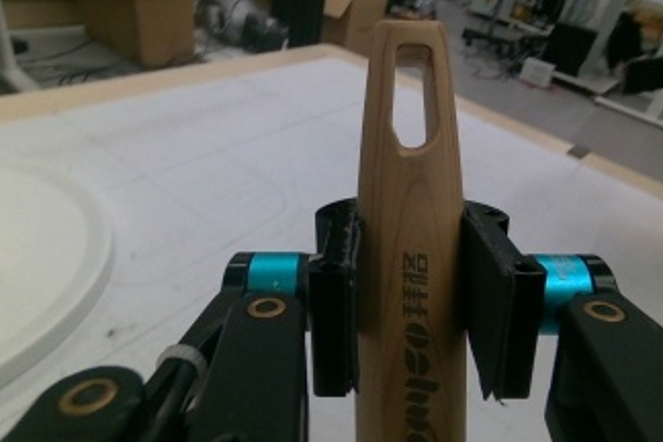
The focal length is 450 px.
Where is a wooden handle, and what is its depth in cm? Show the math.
Pixel: (410, 402)
Edge pixels: (363, 241), (457, 241)
Size in pixels = 457 - 363 = 94 px
Physical size ≈ 1.8 cm
Distance from the camera = focal length · physical size / size in pixels = 450 · 1.8 / 94 = 8.6 cm
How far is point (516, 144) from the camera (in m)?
0.536
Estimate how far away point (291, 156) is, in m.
0.406
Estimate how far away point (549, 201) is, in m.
0.434
